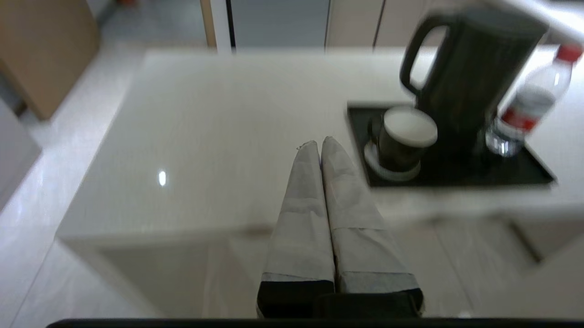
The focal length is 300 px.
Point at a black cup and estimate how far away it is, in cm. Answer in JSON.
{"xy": [408, 131], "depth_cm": 49.4}
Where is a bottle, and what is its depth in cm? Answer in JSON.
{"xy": [544, 88], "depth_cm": 51.2}
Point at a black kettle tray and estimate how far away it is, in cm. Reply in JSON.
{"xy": [483, 170], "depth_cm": 59.7}
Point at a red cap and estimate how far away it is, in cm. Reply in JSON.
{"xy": [568, 53], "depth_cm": 45.9}
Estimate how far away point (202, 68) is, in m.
0.81
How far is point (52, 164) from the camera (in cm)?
167.0
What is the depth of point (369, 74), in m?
0.82
